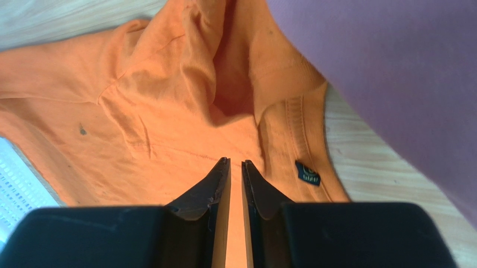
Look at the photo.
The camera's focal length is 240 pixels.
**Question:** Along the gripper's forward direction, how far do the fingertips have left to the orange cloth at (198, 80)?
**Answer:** 3.0 cm

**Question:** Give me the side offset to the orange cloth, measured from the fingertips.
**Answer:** left 2.1 cm

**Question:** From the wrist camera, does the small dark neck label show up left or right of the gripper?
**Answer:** right

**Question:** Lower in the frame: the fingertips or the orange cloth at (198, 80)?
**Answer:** the fingertips

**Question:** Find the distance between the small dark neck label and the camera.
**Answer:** 17.2 cm

